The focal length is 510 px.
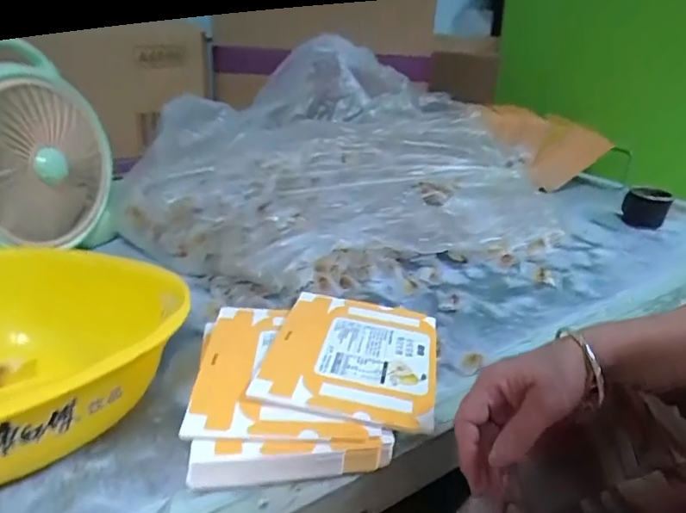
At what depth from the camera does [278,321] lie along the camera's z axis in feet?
1.576

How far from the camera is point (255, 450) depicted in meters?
0.341

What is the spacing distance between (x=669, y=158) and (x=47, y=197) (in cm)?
112.2

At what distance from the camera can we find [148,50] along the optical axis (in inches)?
28.11

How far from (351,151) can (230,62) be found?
0.965 feet

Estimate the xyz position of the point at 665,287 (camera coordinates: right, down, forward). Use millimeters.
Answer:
(407, 39, 646)

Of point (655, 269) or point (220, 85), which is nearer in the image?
point (655, 269)

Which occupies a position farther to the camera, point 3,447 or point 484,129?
point 484,129

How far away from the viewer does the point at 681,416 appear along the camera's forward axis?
52.1 cm

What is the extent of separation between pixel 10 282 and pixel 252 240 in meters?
0.231

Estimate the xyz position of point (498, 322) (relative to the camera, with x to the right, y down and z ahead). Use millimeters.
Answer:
(168, 71, 554)

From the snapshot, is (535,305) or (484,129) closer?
(535,305)

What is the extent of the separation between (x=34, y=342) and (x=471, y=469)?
0.369 m

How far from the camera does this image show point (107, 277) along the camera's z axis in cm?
42.6

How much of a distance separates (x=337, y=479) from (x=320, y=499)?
1.8 cm

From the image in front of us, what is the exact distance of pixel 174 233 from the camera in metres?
0.592

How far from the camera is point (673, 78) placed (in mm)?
1084

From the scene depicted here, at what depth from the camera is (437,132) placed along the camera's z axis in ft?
2.591

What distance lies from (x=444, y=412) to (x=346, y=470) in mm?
111

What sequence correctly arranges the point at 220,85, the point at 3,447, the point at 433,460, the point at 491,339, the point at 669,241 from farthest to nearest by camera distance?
the point at 220,85 → the point at 669,241 → the point at 491,339 → the point at 433,460 → the point at 3,447

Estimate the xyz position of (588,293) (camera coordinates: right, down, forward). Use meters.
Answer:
(0.298, 0.046, 0.624)

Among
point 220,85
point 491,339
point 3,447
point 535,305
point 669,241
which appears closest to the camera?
point 3,447

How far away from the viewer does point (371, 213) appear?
58.7 centimetres
